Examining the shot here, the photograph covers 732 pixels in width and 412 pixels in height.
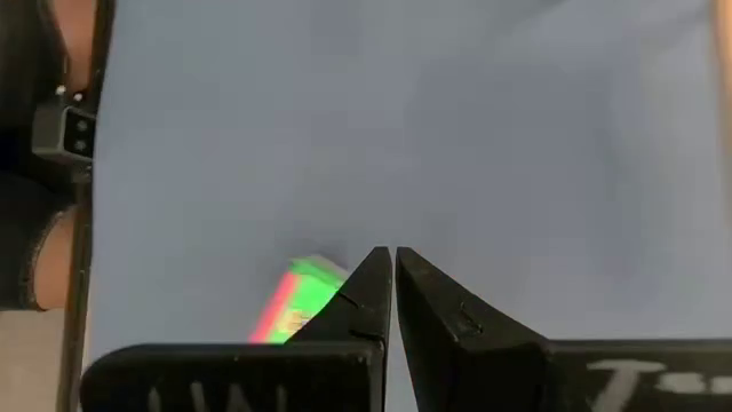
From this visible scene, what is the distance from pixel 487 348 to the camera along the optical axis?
5.6cm

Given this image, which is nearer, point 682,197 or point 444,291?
point 444,291

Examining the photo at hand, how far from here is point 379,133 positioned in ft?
1.275

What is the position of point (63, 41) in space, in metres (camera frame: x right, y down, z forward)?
(-0.307, -0.167, 0.378)

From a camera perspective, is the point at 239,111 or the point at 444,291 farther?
the point at 239,111

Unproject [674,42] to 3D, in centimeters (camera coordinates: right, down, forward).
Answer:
(35.0, -18.2, 41.6)

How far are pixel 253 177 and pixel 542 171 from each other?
0.301 meters

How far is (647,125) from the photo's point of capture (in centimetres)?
40.4

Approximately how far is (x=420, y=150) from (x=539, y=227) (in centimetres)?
14.7

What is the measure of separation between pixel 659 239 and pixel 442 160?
0.807 feet

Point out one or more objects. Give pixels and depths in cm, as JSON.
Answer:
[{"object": "green box", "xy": [300, 300], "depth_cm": 24.7}]

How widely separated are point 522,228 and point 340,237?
7.38 inches

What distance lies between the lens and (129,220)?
1.209ft

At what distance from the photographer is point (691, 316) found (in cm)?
38.3

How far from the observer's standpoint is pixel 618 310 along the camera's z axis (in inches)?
14.95

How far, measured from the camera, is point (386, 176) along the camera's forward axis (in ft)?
1.259

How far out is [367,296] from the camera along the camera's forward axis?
0.074m
